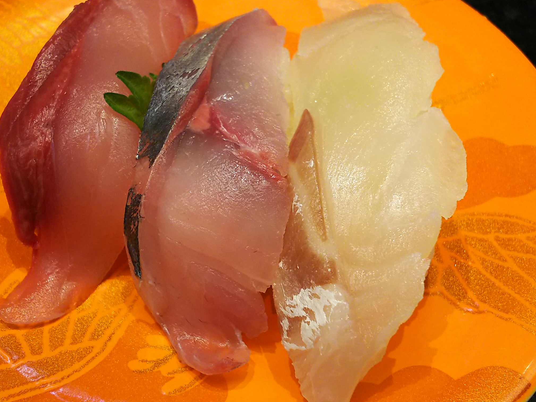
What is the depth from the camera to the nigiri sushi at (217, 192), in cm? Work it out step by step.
Edges: (260, 10), (187, 365)
True size parallel to the image plane: about 7.6 cm
Apparent size = sqrt((260 - 187)^2 + (365 - 10)^2) = 362 px
Focal length: about 680 px
Distance from the camera = focal length * true size / apparent size = 680 * 7.6 / 362 = 14.3 cm
